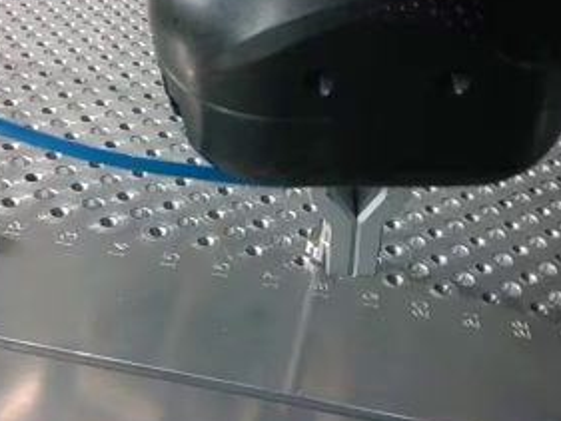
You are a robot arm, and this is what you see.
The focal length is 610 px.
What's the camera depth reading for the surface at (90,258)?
23.3 cm.
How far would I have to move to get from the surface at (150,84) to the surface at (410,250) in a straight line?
19.0 cm.
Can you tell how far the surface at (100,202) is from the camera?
26.5 cm.
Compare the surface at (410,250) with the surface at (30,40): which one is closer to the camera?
The surface at (410,250).
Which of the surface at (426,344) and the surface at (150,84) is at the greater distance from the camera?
The surface at (150,84).
